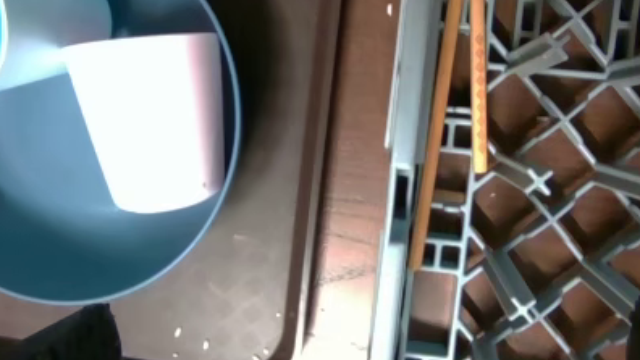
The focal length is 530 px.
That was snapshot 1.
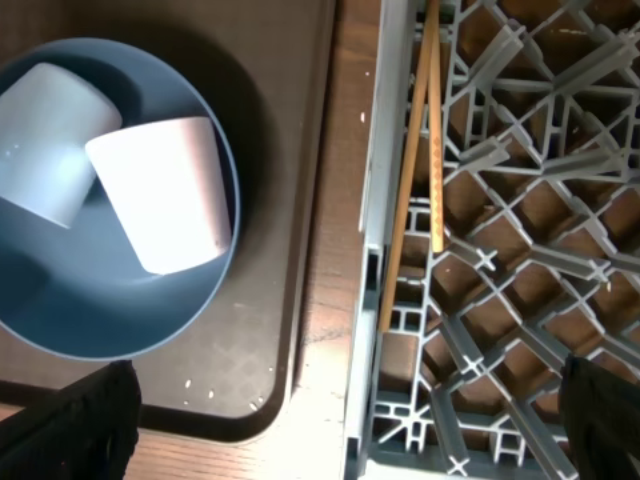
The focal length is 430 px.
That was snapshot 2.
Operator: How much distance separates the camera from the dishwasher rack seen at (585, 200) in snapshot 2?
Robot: It's roughly 27.4cm from the lens.
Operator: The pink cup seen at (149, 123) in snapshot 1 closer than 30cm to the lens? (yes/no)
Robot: Yes.
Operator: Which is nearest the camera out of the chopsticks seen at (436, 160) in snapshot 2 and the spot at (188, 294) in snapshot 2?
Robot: The chopsticks seen at (436, 160) in snapshot 2 is closest.
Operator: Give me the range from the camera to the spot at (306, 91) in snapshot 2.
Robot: Looks like 30.0cm.
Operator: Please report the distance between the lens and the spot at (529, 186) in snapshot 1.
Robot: The spot at (529, 186) in snapshot 1 sits about 25.9cm away.
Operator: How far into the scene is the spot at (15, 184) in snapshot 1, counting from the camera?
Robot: The spot at (15, 184) in snapshot 1 sits about 33.8cm away.
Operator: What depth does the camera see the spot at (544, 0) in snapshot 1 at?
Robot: It's about 26.5cm away.
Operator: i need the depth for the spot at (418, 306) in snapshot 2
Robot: Around 28.8cm.
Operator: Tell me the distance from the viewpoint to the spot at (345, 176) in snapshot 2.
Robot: It's roughly 30.2cm from the lens.
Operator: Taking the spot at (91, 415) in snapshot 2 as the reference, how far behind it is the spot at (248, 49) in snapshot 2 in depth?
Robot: About 21.7cm.
